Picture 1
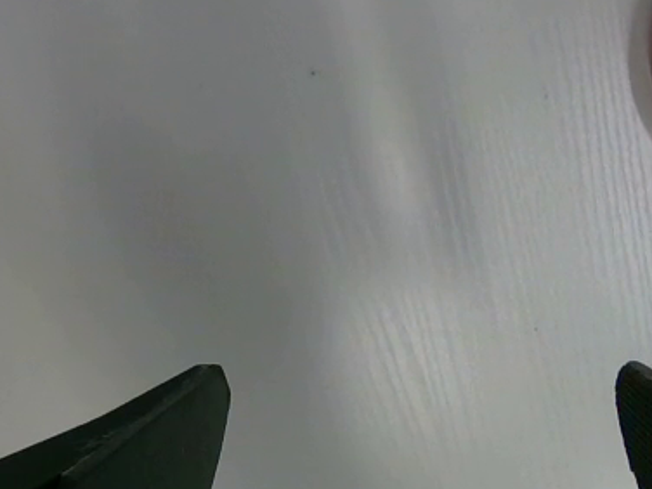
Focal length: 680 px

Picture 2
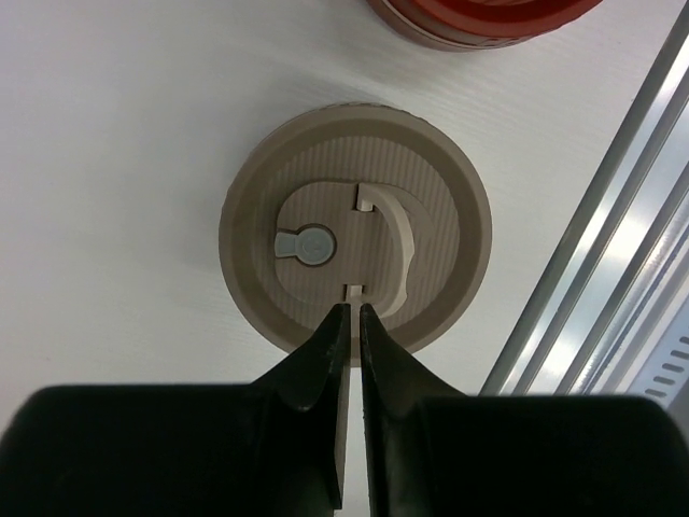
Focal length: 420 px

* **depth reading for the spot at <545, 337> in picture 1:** 26.4 cm
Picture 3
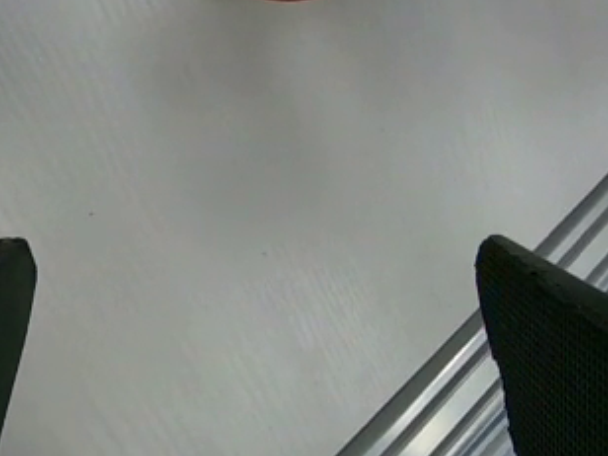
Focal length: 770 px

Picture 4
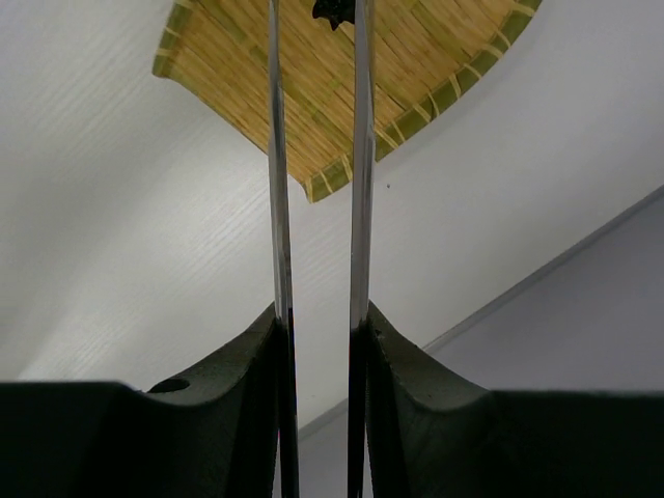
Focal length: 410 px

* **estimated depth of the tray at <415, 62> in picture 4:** 25.6 cm
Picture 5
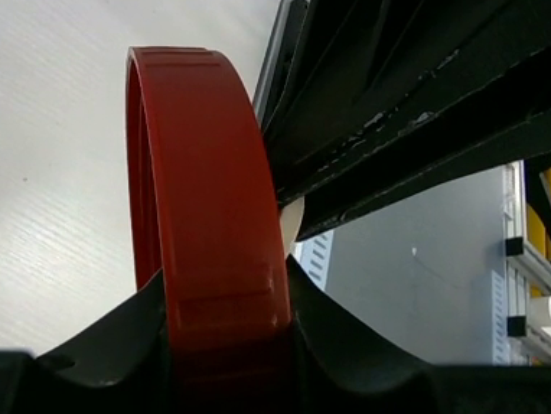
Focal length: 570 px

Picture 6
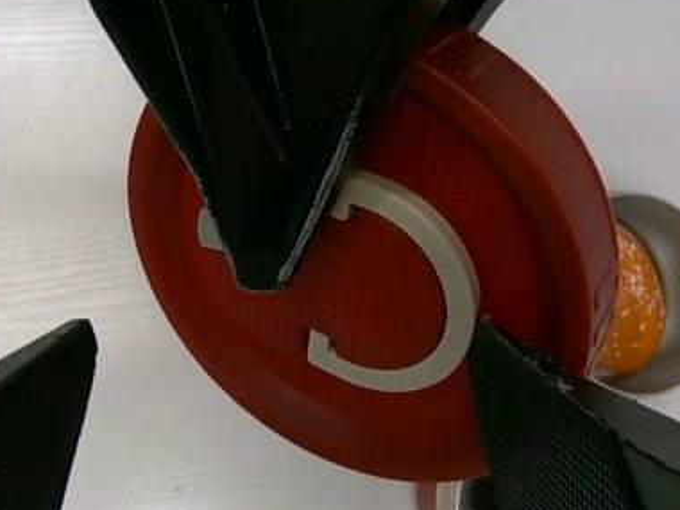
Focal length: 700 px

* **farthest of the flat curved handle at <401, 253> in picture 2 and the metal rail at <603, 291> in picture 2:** the metal rail
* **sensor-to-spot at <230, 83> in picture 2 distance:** 20.5 cm
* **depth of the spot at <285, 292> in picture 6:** 16.2 cm
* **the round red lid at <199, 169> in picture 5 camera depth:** 9.1 cm
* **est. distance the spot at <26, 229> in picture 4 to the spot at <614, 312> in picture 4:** 45.7 cm
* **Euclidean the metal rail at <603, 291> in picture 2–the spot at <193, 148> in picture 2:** 25.9 cm
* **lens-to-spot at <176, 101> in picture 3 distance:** 27.2 cm
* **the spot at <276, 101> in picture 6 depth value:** 12.8 cm
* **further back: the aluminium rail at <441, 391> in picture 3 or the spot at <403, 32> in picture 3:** the aluminium rail at <441, 391> in picture 3
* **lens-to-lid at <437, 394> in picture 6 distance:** 15.9 cm
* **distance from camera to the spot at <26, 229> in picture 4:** 29.1 cm
